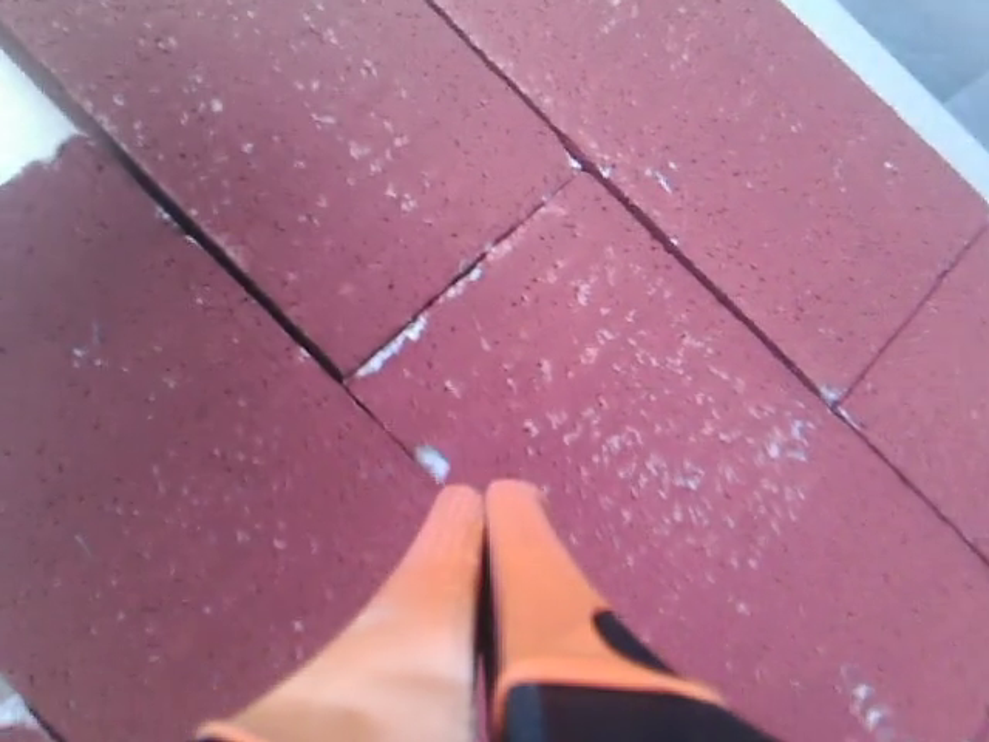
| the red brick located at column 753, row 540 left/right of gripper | Right. |
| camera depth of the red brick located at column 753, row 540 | 25.3 centimeters. |
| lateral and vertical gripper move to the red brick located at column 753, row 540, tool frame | Right 8.8 centimeters and down 7.9 centimeters. |
